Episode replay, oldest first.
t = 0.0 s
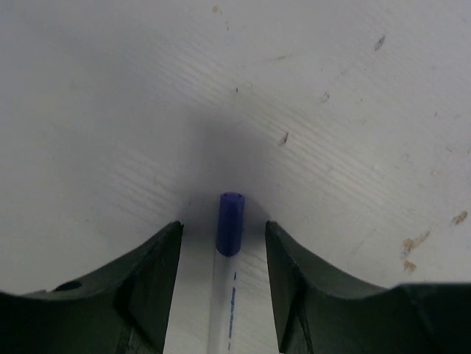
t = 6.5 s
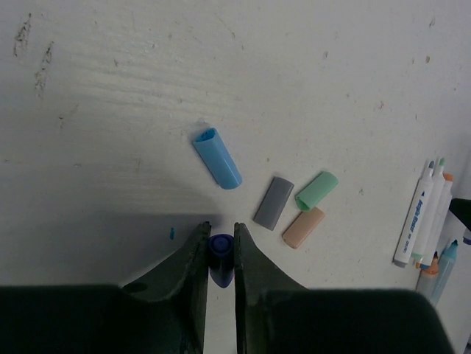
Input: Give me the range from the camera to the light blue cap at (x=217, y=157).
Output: 13.5 centimetres
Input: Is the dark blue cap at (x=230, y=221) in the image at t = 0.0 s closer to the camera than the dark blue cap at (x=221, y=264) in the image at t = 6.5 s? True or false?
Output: False
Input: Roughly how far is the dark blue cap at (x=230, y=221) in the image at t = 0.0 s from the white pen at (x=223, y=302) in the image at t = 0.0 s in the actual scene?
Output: 5.1 centimetres
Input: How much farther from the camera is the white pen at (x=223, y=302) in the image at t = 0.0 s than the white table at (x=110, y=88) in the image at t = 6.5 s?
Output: 5.1 centimetres
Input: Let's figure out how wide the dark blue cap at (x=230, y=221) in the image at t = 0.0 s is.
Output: 1.3 centimetres
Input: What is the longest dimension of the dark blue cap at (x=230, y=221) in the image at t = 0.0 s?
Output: 3.4 centimetres
